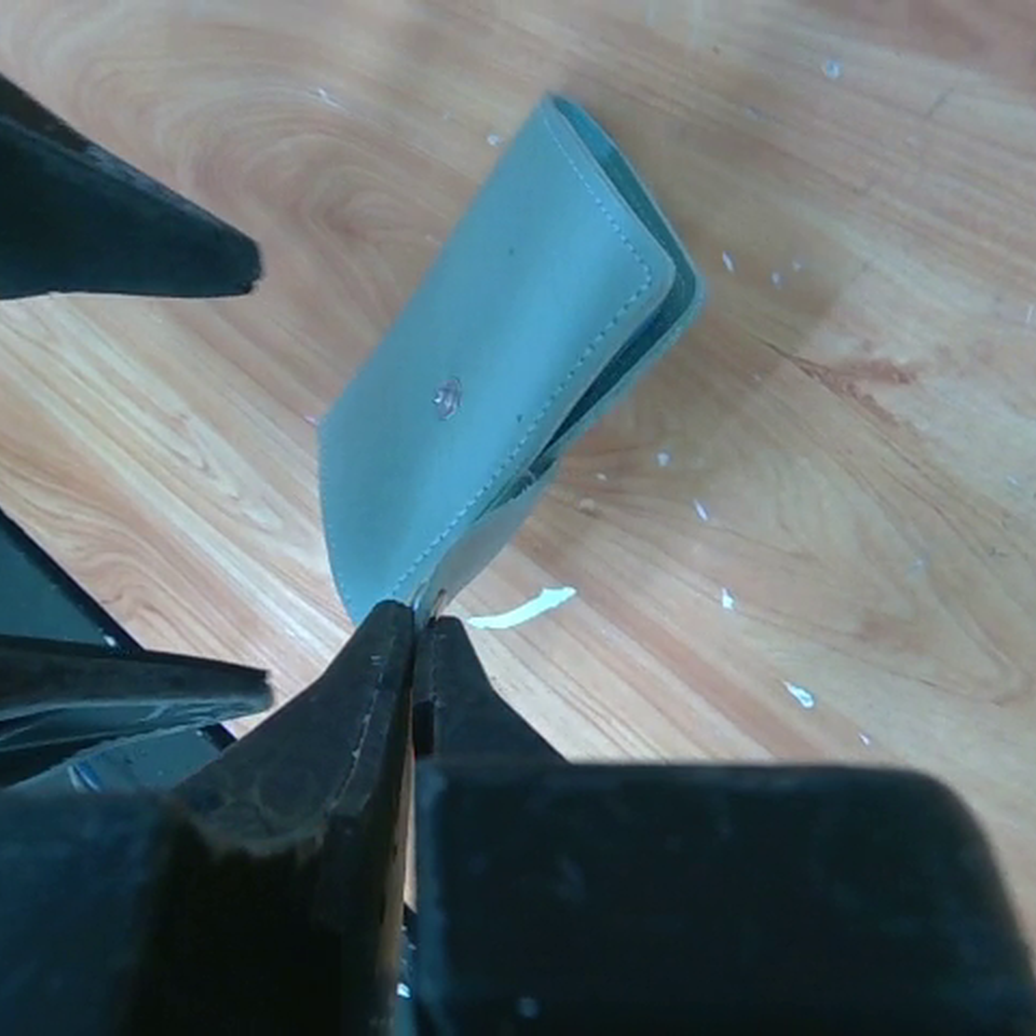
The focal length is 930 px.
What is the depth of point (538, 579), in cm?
23.7
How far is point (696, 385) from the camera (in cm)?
20.5
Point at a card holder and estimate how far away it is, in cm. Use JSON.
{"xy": [555, 301], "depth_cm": 17.1}
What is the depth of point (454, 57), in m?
0.220
